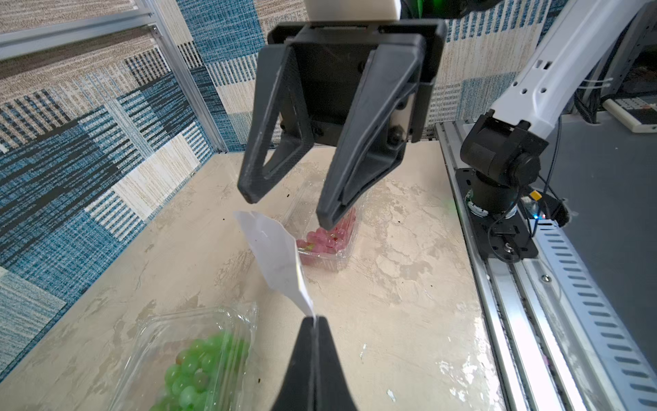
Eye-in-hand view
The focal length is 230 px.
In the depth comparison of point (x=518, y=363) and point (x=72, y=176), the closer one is point (x=518, y=363).
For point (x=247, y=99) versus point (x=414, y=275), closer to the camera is point (x=414, y=275).
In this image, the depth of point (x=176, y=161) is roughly 70.6 cm.
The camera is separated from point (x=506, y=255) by 33.0 cm.
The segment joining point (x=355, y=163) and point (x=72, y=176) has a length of 65.6 cm.
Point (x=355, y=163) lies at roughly 9.9 cm from the camera.
